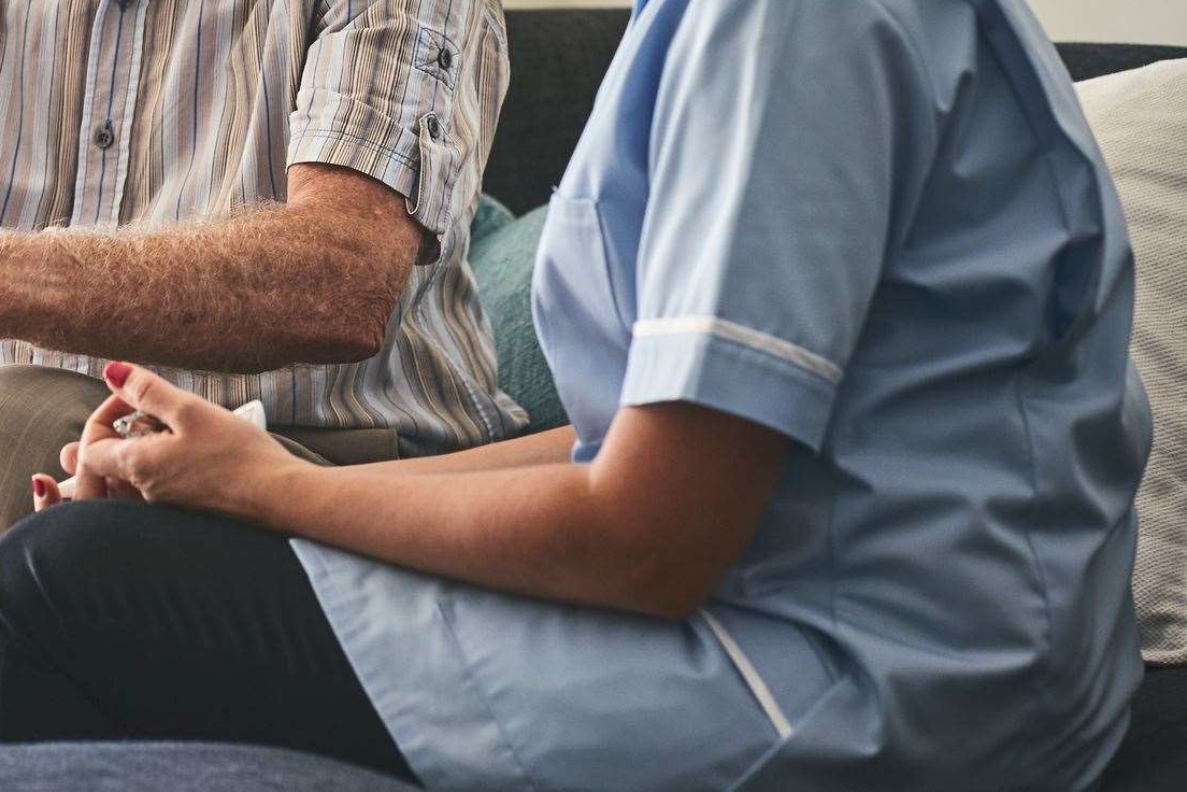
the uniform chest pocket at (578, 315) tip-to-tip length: 0.5 ft
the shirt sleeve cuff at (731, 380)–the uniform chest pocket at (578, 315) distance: 0.6 ft
